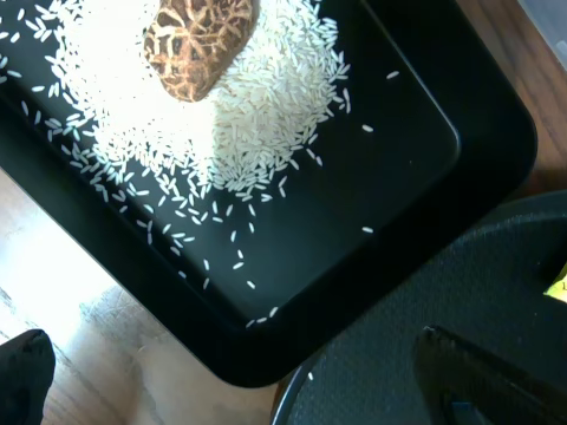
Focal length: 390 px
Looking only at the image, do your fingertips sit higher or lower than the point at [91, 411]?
Higher

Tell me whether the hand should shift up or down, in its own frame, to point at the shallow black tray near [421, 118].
Up

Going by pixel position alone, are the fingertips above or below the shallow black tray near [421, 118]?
Below

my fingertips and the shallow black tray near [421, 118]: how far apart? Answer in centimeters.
About 17.1 cm

